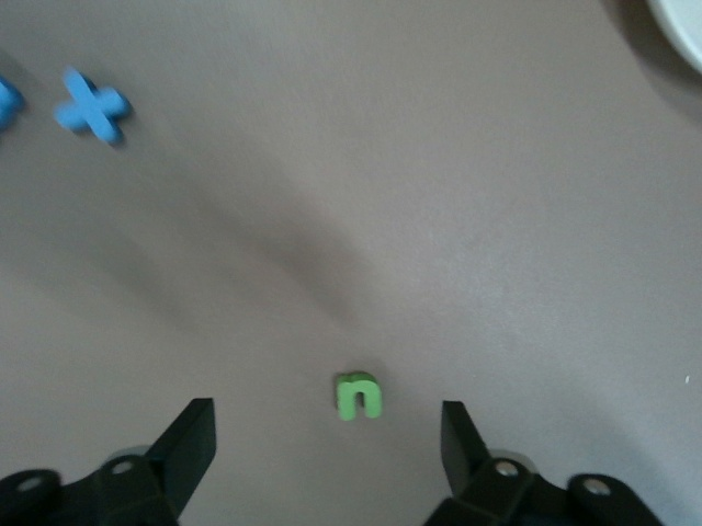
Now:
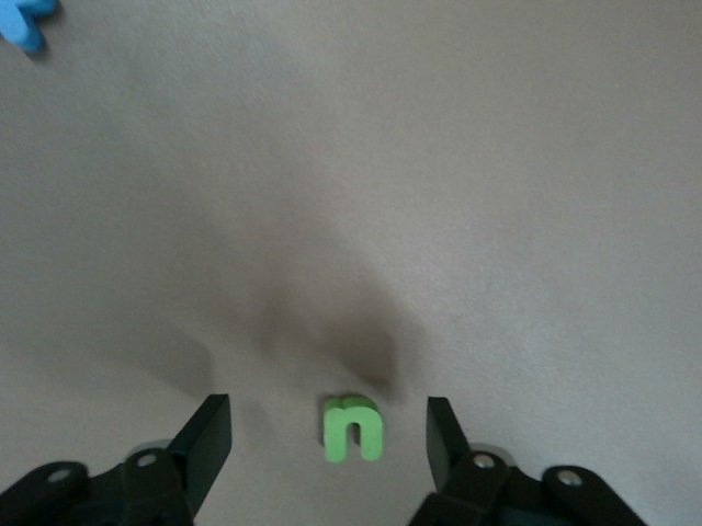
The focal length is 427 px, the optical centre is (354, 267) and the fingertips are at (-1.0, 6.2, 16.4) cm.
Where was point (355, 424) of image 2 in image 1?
[360, 392]
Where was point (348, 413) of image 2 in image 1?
[354, 385]
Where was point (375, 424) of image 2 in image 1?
[375, 392]
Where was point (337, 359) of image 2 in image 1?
[344, 344]
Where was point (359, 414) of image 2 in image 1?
[363, 386]
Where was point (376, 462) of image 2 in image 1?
[377, 419]
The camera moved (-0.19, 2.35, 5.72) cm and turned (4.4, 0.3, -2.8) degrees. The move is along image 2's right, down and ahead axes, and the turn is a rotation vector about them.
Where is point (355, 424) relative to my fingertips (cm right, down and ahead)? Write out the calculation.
In image 1: (360, 392)
Lens distortion: small
Corrected for the turn = (360, 392) rotated by (-4.4, -0.3, 2.8) degrees = (351, 429)
Parallax in y = 429 - 424 = 5 px, too small to triangulate
Depth ≈ 17.4 cm
Right of the camera = (x - centre x) × depth / focal length = (355 - 354) × 17.4 / 427 = 0.0 cm
Down from the camera = (y - centre y) × depth / focal length = (424 - 267) × 17.4 / 427 = 6.4 cm
From the fingertips = (right, down, depth) - fingertips = (0.0, 6.4, 17.4) - (-1.0, 6.2, 16.4) = (1.0, 0.2, 1.0) cm
Between the fingers? maybe
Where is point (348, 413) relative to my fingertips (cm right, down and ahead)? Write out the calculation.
In image 1: (354, 385)
Lens distortion: small
Corrected for the turn = (354, 385) rotated by (-4.4, -0.3, 2.8) degrees = (345, 421)
Parallax in y = 421 - 413 = 8 px, too small to triangulate
Depth ≈ 16.5 cm
Right of the camera = (x - centre x) × depth / focal length = (348 - 354) × 16.5 / 427 = -0.2 cm
Down from the camera = (y - centre y) × depth / focal length = (413 - 267) × 16.5 / 427 = 5.6 cm
From the fingertips = (right, down, depth) - fingertips = (-0.2, 5.6, 16.5) - (-1.0, 6.2, 16.4) = (0.8, -0.6, 0.1) cm
Between the fingers? yes
